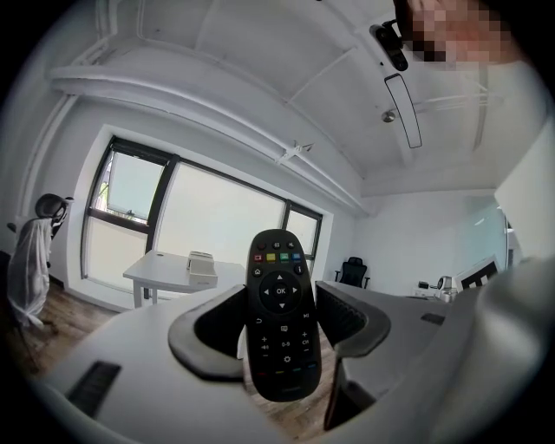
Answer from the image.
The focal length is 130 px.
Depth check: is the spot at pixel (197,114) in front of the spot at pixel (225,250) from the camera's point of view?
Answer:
Yes
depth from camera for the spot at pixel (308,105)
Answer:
The camera is 1.67 m from the spot at pixel (308,105).
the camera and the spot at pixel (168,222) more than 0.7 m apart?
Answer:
Yes
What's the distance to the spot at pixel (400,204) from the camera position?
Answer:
Close to 2.18 m.
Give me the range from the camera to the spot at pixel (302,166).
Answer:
I'd say 1.46 m.
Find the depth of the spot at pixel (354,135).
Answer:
Its depth is about 2.04 m.
